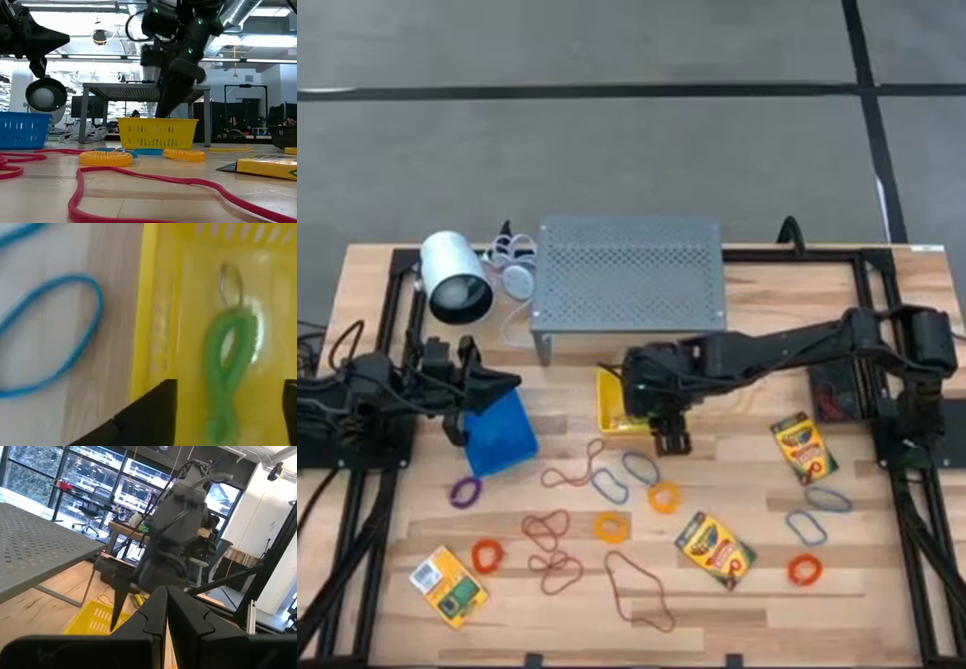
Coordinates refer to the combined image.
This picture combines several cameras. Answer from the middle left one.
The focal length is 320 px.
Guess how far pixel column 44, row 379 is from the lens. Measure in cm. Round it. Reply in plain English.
Looks like 17 centimetres.
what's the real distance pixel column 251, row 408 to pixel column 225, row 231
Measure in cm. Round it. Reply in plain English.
My estimate is 9 centimetres.
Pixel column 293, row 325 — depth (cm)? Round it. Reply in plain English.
I'd estimate 16 centimetres.
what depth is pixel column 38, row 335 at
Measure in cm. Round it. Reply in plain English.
17 centimetres or so.
